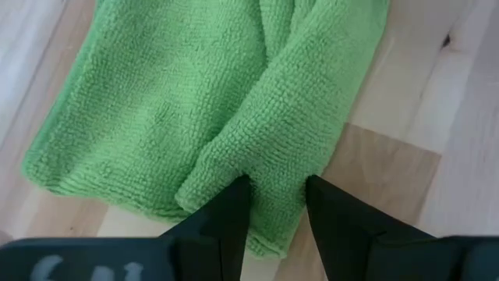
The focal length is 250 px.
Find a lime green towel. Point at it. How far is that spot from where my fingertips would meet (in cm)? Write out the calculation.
Where the fingertips would meet: pixel (275, 187), depth ≈ 11.0 cm
Lime green towel: pixel (207, 97), depth ≈ 11.2 cm
Forward = object depth - fingertip depth = 11.2 - 11.0 = 0.2 cm
Right of the fingertips ≈ -3.0 cm
Down from the fingertips ≈ -3.9 cm
Distance = sqrt(forward^2 + right^2 + down^2) = sqrt(0.2^2 + (-3.0)^2 + (-3.9)^2) = 4.9 cm
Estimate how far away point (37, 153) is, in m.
0.11
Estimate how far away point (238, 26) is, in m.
0.12
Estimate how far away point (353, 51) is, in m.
0.10
